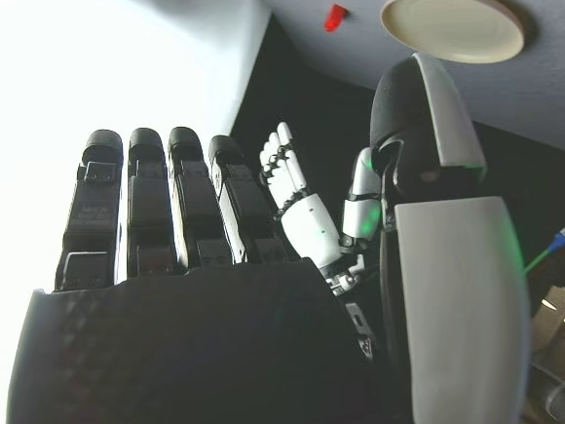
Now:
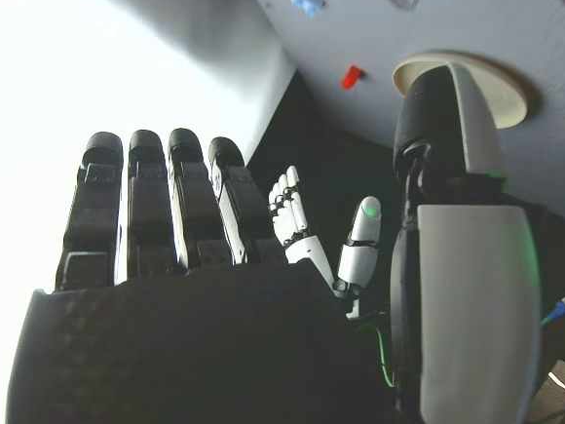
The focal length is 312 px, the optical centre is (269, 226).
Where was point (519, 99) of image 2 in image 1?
[516, 30]
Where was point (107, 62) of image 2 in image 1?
[70, 35]
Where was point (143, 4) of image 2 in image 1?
out of view
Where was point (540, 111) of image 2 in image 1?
[538, 41]
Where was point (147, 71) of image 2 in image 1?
[115, 38]
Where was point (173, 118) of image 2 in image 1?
[151, 86]
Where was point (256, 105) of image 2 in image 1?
[235, 59]
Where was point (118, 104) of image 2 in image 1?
[90, 80]
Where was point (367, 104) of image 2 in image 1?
[352, 45]
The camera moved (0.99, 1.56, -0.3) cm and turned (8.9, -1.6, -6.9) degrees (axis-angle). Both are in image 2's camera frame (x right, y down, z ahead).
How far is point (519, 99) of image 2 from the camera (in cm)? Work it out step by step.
Same point in image 1: (516, 30)
Lens distortion: too large to triangulate
Depth by eye ≈ 30.3 cm
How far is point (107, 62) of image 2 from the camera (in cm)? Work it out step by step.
Same point in image 1: (70, 35)
Lens distortion: too large to triangulate
Depth by eye ≈ 33.2 cm
